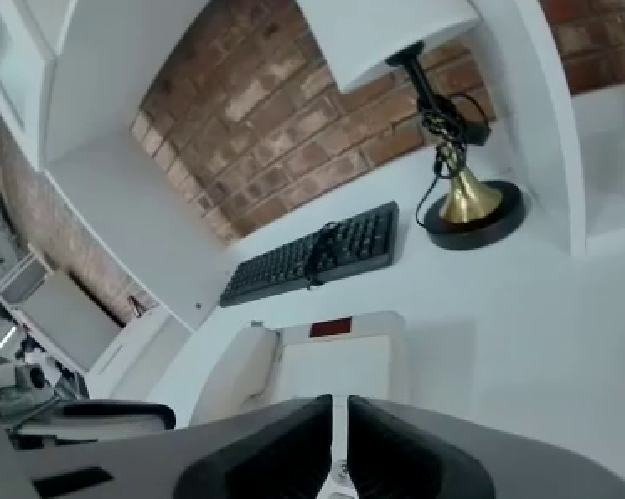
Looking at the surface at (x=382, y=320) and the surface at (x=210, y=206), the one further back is the surface at (x=210, y=206).
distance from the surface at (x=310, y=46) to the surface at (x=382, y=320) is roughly 0.484 metres
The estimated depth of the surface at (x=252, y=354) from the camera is 0.183 metres.
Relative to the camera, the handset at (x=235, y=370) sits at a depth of 0.171 metres.
